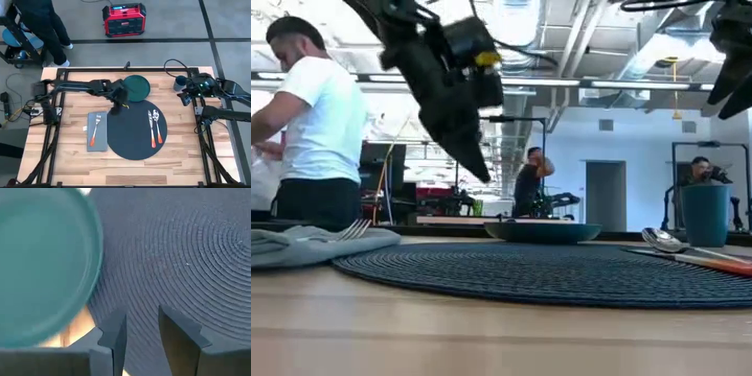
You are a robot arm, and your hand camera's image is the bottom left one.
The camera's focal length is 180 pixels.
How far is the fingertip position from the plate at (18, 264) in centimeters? 16.7 centimetres in a straight line.
